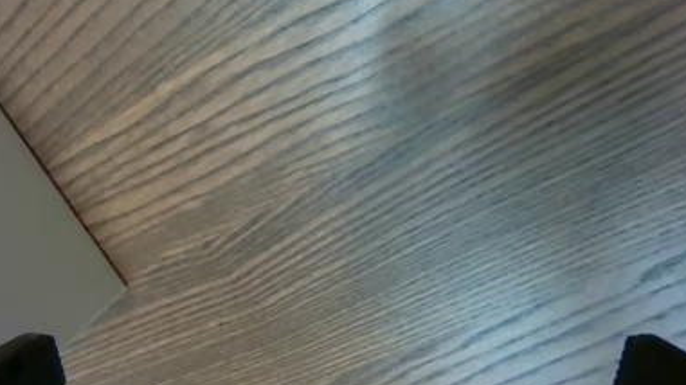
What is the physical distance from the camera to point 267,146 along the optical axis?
0.832 ft

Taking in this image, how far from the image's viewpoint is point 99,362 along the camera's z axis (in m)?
0.330

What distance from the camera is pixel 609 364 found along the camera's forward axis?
0.257 meters

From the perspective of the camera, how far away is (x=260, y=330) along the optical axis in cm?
29.4

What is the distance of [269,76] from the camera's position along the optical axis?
0.790ft

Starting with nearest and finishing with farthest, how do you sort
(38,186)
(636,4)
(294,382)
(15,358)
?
(15,358)
(636,4)
(38,186)
(294,382)

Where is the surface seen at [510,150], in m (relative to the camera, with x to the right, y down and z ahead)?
(0.066, -0.017, 0.230)

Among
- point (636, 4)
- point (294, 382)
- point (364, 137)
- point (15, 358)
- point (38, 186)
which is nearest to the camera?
point (15, 358)

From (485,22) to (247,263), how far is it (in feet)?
0.503

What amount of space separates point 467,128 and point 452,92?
1.6 cm

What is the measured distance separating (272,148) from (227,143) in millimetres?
21

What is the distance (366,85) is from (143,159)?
4.46 inches

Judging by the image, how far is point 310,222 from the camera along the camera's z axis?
264mm

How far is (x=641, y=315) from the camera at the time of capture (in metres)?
0.245

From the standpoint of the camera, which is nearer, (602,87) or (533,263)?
(602,87)

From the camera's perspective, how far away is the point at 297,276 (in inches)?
10.89

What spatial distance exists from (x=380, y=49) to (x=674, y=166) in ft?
0.387

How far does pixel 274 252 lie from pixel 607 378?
15.6 centimetres

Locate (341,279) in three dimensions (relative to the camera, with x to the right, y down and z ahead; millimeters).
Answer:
(-1, 40, 272)

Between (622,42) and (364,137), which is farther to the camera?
(364,137)

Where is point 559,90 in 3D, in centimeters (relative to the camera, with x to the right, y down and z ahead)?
(8.0, -3.8, 21.7)

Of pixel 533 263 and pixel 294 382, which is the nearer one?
pixel 533 263

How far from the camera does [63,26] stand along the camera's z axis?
25.3cm
